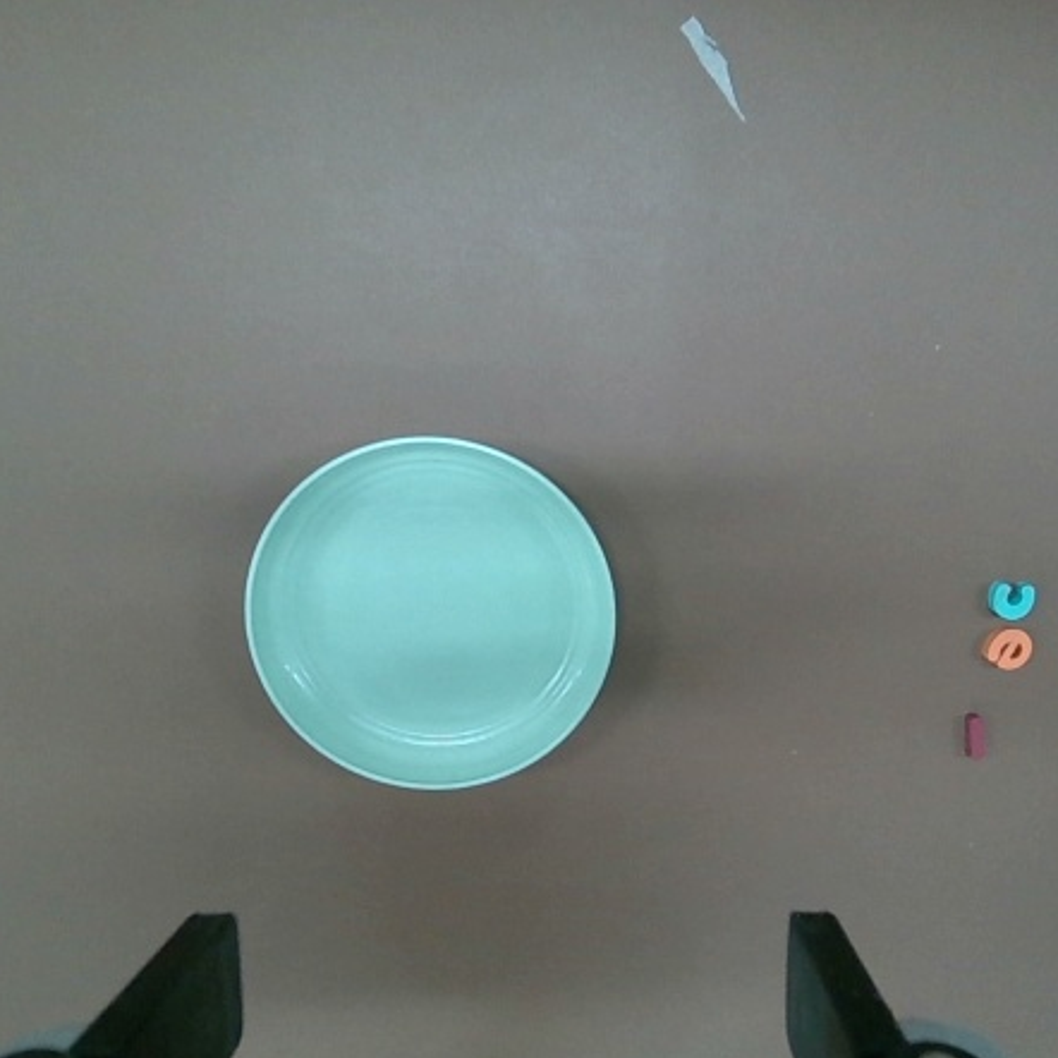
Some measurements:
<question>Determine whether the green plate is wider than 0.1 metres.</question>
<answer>yes</answer>
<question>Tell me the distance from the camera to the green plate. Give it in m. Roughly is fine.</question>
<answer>It's roughly 0.52 metres from the lens.</answer>
